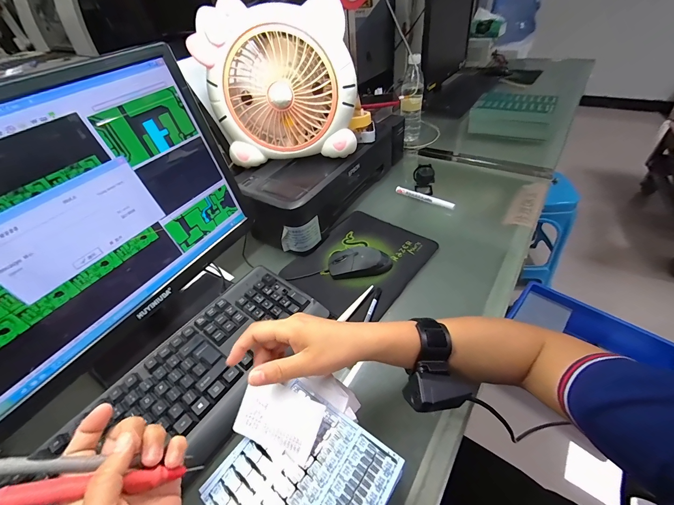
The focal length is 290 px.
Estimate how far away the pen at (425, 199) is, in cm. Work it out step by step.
Opposite edges: (395, 189), (454, 207)
Real size parallel to the image plane: about 14.3 cm
Apparent size = sqrt((454 - 395)^2 + (207 - 189)^2) = 62 px
Depth = focal length * real size / apparent size = 290 * 14.3 / 62 = 66.9 cm
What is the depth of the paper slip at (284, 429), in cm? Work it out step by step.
Opposite edges: (239, 407), (317, 435)
Real size parallel to the image plane: about 8.2 cm
Apparent size = sqrt((317 - 239)^2 + (435 - 407)^2) = 83 px
Depth = focal length * real size / apparent size = 290 * 8.2 / 83 = 28.7 cm
